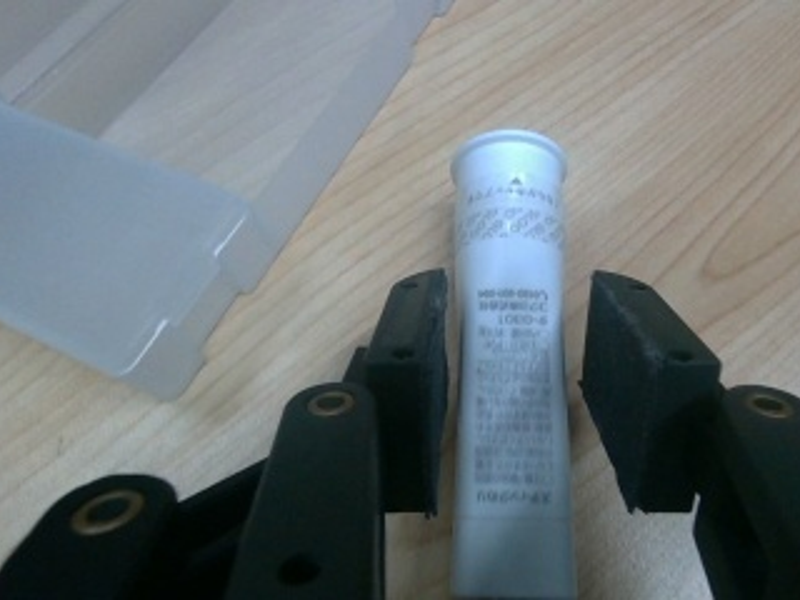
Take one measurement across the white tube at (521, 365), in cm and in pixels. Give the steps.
Physical size ≈ 1.7 cm
Opposite edges: (461, 365), (563, 365)
Size in the image = 563 − 461 = 102 px
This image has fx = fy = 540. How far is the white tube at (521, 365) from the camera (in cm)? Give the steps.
Depth = focal length × physical size ÷ size in the image = 540 × 1.7 ÷ 102 = 9.0 cm
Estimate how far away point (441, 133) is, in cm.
15.1
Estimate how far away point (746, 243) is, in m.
0.135
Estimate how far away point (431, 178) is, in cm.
14.4
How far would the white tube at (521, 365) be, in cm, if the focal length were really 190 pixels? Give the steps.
Depth = focal length × physical size ÷ size in the image = 190 × 1.7 ÷ 102 = 3.2 cm
